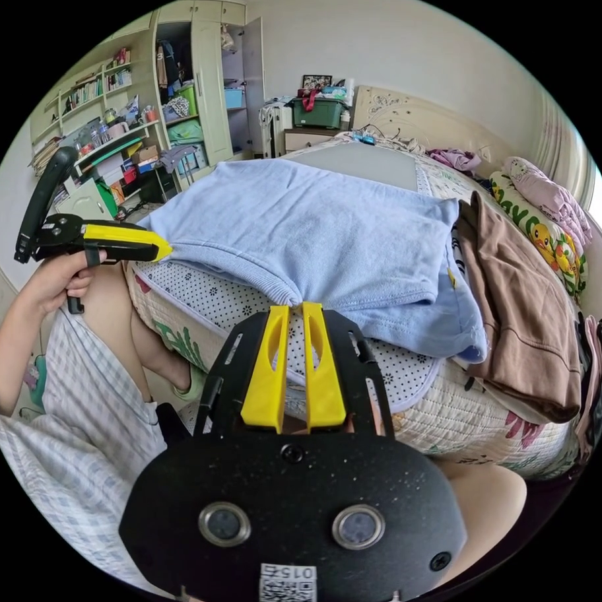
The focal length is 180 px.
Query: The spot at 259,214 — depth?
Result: Looks like 0.278 m.
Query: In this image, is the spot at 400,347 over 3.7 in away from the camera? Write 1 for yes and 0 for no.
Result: 1
